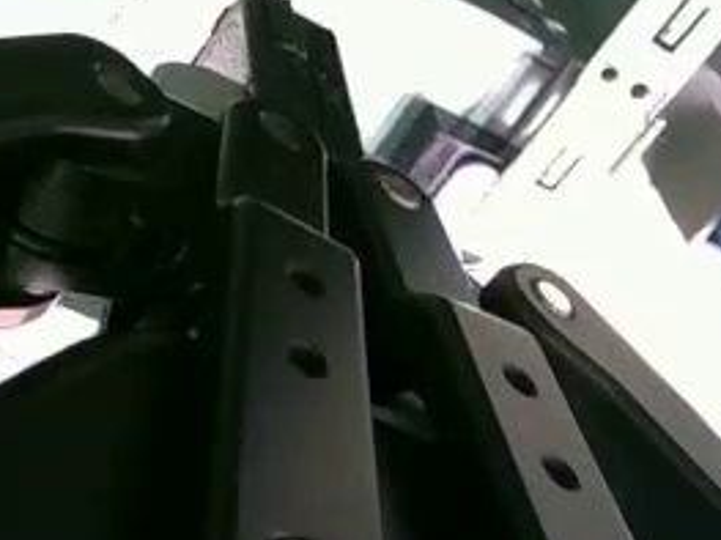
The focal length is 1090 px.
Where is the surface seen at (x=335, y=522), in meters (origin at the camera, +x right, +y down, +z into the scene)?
(-0.002, 0.016, 0.073)

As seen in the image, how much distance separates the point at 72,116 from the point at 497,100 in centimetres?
14.3

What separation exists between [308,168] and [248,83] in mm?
21

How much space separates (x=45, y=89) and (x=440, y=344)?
0.148 ft

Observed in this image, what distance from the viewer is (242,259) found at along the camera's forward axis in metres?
0.092

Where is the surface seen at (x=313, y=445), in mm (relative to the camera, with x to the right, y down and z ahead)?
(-3, 12, 78)

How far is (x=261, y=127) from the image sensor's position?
12.2cm

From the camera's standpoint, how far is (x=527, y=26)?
0.746 feet

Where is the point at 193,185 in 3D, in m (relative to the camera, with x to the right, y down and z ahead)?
(-0.018, -0.009, 0.113)

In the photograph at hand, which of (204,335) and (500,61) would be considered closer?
(204,335)

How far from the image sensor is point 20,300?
0.107 m

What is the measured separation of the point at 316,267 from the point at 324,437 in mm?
22

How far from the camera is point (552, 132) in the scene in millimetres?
225

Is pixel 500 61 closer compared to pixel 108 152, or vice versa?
pixel 108 152

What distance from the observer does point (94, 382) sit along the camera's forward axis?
0.270ft

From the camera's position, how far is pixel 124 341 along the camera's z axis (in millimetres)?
89

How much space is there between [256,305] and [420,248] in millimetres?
36

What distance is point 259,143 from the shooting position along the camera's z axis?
0.117m

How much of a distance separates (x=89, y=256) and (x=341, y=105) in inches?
1.78

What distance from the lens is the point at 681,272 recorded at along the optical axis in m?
0.479
